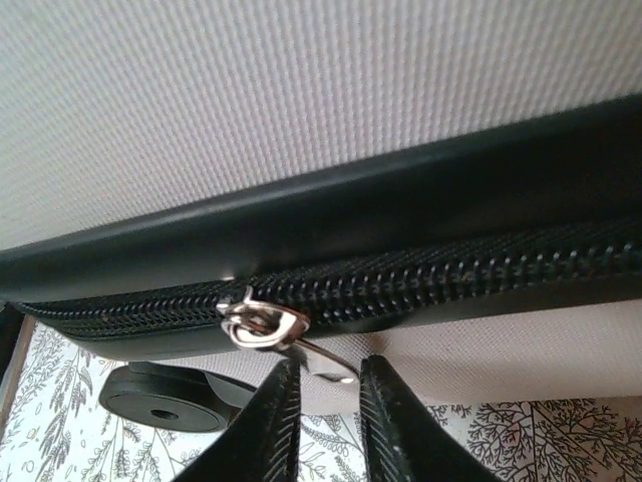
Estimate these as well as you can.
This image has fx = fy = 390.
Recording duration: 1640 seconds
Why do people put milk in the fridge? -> Keeping milk cold slows the growth of bacteria, so it stays fresh longer.
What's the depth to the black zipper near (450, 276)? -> approximately 5.8 cm
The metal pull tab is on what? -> Zipper
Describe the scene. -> A close-up shows a pale, textured fabric item with dark trim and a long zipper running across it. Dark gripper fingers are at the metal pull tab. Below is a light surface with a dark leafy print, and a rounded black part sticks out at the lower left.
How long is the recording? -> The recording is 1640 seconds long.
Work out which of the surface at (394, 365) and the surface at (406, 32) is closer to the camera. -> the surface at (406, 32)
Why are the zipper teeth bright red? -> They're black, not red.
